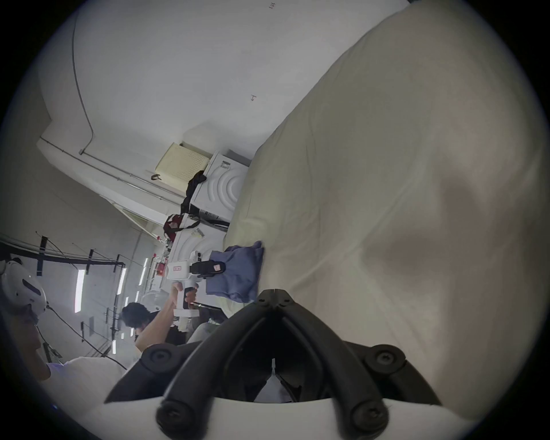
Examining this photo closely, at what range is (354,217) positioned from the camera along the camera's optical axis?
0.210m

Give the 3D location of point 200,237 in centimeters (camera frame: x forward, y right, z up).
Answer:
(108.7, -53.6, -12.4)

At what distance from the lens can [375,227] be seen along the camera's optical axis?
0.575 feet

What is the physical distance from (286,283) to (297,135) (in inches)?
20.02

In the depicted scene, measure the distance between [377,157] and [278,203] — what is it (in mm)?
305

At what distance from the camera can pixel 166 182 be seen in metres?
1.382

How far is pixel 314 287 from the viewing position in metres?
0.227

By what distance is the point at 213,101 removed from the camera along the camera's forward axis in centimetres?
96.4

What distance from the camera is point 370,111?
0.232m

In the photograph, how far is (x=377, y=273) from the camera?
0.493 feet

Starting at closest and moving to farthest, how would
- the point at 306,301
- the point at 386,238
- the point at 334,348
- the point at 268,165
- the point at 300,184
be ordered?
the point at 334,348, the point at 386,238, the point at 306,301, the point at 300,184, the point at 268,165

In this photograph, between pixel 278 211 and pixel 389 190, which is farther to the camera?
pixel 278 211

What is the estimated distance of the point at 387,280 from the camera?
13.7 cm

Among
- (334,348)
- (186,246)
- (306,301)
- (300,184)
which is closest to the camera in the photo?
(334,348)

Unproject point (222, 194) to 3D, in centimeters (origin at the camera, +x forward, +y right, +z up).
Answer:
(125.4, -42.3, 20.9)

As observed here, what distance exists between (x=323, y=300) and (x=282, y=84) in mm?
1125

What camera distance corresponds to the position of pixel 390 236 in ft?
0.499

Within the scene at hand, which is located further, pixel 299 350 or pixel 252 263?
pixel 252 263

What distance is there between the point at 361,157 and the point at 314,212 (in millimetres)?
130

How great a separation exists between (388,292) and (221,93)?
134.8 centimetres

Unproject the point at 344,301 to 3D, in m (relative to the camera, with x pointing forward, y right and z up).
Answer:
(0.174, 0.086, -0.100)

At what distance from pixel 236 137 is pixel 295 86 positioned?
0.702m

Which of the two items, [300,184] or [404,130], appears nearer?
[404,130]
